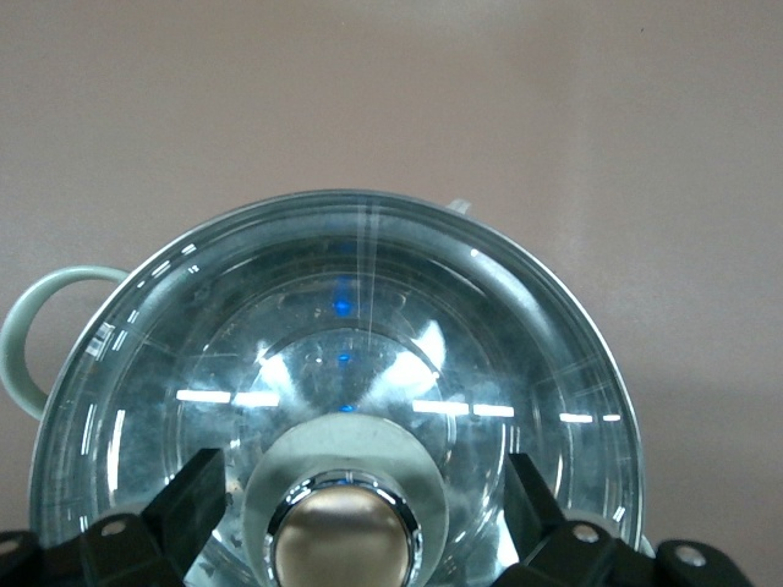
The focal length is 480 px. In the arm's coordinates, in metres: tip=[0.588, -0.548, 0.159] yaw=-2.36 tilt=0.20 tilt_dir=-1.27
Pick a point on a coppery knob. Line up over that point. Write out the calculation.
Coppery knob: at (344, 538)
Where the gripper would land: (365, 477)
Gap right in the image ≈ -0.007 m
Gap up in the image ≈ -0.007 m
Image right, in the arm's axes = (cos(yaw), sin(yaw)) = (cos(-2.36), sin(-2.36)) = (-0.710, -0.704)
Image up, in the arm's axes = (-sin(yaw), cos(yaw)) = (0.704, -0.710)
Move = gap right × image right + gap up × image up = -0.007 × (-0.710, -0.704) + (-0.007) × (0.704, -0.710) = (0.000, 0.010) m
New position = tip + move = (0.588, -0.548) + (0.000, 0.010) = (0.588, -0.538) m
Length of the move = √(0.000² + 0.010²) = 0.010 m
Already lined up (within 0.02 m)? 0.010 < 0.02, so yes
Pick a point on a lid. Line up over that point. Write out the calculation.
Lid: at (367, 318)
Where the gripper would land: (365, 477)
Gap right in the image ≈ 0.003 m
Gap up in the image ≈ 0.057 m
Image right, in the arm's axes = (cos(yaw), sin(yaw)) = (cos(-2.36), sin(-2.36)) = (-0.710, -0.704)
Image up, in the arm's axes = (-sin(yaw), cos(yaw)) = (0.704, -0.710)
Move = gap right × image right + gap up × image up = 0.003 × (-0.710, -0.704) + 0.057 × (0.704, -0.710) = (0.038, -0.043) m
New position = tip + move = (0.588, -0.548) + (0.038, -0.043) = (0.626, -0.591) m
Length of the move = √(0.038² + (-0.043)²) = 0.057 m
Already lined up (within 0.02 m)? 0.057 ≥ 0.02, so no
